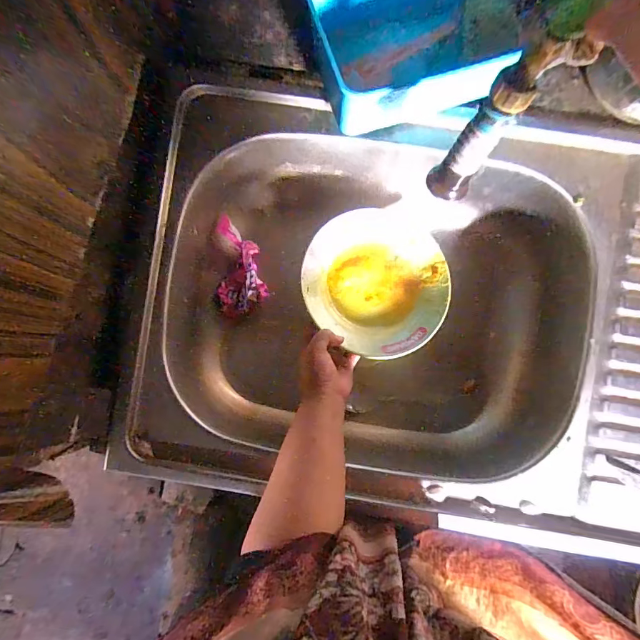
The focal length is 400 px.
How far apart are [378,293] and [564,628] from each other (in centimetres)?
39.6

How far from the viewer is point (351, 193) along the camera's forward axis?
62.3 centimetres

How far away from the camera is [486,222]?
602mm

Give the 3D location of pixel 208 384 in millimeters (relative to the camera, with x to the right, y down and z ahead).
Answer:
(-163, 95, 571)

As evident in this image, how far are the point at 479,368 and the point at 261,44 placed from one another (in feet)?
1.756

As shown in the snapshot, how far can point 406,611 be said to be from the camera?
11.36 inches

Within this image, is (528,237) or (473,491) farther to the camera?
(528,237)

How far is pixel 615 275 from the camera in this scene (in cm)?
49.7

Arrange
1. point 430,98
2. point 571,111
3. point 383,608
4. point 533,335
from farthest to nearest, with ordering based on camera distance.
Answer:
point 533,335 → point 571,111 → point 430,98 → point 383,608

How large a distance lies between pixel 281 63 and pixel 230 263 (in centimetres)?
26.7

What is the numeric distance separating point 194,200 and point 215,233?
69 millimetres

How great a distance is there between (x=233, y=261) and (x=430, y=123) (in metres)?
0.322

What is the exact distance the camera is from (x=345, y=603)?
0.853 ft

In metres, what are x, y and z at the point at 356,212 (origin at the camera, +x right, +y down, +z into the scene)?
(0.056, -0.166, 0.630)

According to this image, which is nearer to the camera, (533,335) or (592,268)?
(592,268)

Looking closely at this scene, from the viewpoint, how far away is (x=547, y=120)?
1.690 feet

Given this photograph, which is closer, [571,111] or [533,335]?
[571,111]

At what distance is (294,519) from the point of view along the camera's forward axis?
40.1cm

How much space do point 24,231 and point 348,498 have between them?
16.27 inches

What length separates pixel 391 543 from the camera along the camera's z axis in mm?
416

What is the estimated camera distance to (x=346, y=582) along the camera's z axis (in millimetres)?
283

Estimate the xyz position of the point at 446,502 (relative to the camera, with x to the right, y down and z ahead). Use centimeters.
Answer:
(15.2, 22.2, 47.9)

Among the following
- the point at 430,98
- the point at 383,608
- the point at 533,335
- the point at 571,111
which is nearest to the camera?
the point at 383,608
